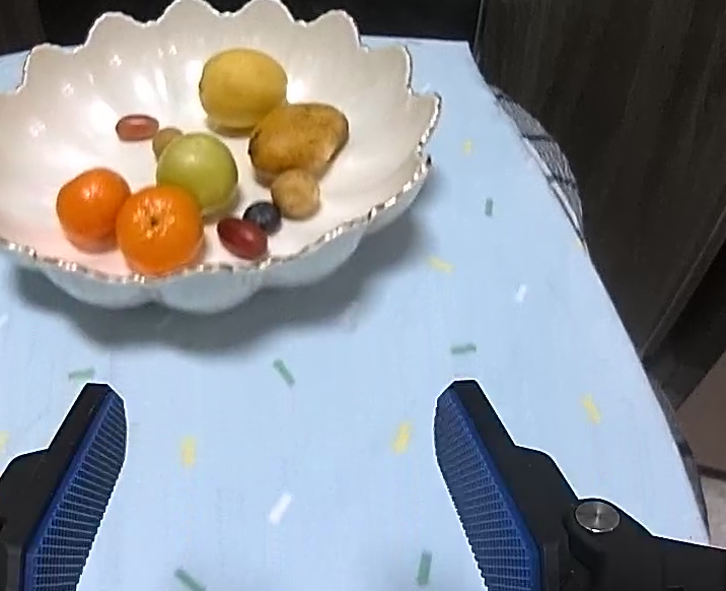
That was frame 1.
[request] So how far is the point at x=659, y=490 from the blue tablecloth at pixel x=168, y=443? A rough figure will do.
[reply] The segment joining the point at x=659, y=490 and the blue tablecloth at pixel x=168, y=443 has a length of 9 inches.
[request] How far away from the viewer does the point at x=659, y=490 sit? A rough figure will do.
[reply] The range from the camera to the point at x=659, y=490 is 10 inches.
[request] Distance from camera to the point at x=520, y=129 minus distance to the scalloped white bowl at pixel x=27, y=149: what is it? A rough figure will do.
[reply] Subtracting the depth of the scalloped white bowl at pixel x=27, y=149 from that of the point at x=520, y=129 gives 4 inches.
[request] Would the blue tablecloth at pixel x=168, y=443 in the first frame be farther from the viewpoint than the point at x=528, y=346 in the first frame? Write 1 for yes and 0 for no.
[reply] 0
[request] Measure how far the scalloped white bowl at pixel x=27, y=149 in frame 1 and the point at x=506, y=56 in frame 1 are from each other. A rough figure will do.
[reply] The segment joining the scalloped white bowl at pixel x=27, y=149 in frame 1 and the point at x=506, y=56 in frame 1 has a length of 18 inches.
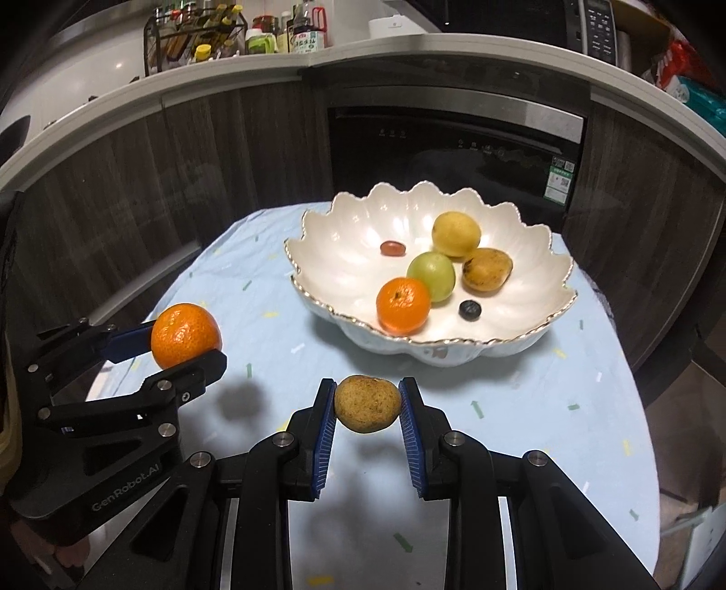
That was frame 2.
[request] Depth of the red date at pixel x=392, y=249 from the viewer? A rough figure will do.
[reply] The camera sees the red date at pixel x=392, y=249 at a depth of 13 inches.
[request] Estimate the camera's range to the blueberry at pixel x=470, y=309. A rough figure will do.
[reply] Relative to the camera, the blueberry at pixel x=470, y=309 sits at a depth of 10 inches.
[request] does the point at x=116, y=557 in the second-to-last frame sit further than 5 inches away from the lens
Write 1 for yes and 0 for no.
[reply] 1
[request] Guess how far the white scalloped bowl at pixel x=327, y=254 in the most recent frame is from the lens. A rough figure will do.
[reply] The distance from the camera to the white scalloped bowl at pixel x=327, y=254 in the most recent frame comes out to 12 inches.
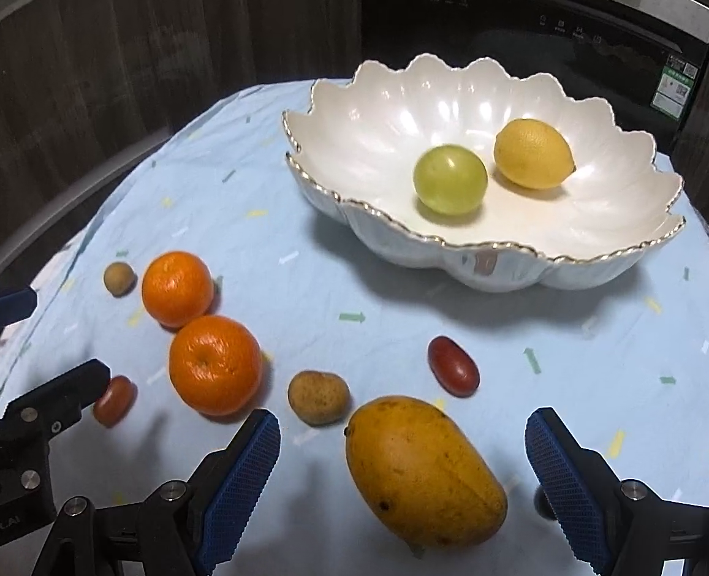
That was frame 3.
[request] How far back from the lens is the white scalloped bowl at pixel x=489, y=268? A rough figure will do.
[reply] The depth of the white scalloped bowl at pixel x=489, y=268 is 6 inches.
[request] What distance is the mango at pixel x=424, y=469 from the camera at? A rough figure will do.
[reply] Measured from the camera, the mango at pixel x=424, y=469 is 5 inches away.
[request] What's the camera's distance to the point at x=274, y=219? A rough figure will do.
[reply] The distance between the lens and the point at x=274, y=219 is 10 inches.
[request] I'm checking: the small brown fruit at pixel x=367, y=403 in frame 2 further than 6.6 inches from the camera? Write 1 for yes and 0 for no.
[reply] 0
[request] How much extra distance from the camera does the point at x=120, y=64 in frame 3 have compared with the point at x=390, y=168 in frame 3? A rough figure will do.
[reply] The extra depth of the point at x=120, y=64 in frame 3 over the point at x=390, y=168 in frame 3 is 4 inches.
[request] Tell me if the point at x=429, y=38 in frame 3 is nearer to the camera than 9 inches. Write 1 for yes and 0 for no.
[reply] 0
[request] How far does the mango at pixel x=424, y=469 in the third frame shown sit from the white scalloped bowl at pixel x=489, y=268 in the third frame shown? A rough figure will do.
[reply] The direct distance between the white scalloped bowl at pixel x=489, y=268 in the third frame shown and the mango at pixel x=424, y=469 in the third frame shown works out to 3 inches.
